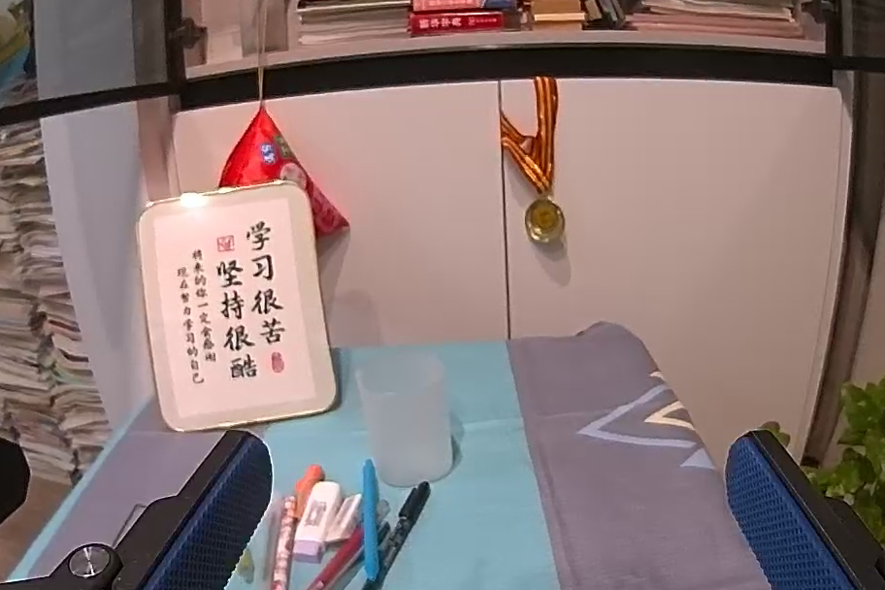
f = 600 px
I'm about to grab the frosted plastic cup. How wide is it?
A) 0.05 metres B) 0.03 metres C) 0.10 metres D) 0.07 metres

D

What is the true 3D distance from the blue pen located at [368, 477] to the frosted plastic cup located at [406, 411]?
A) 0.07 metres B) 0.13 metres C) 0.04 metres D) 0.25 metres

A

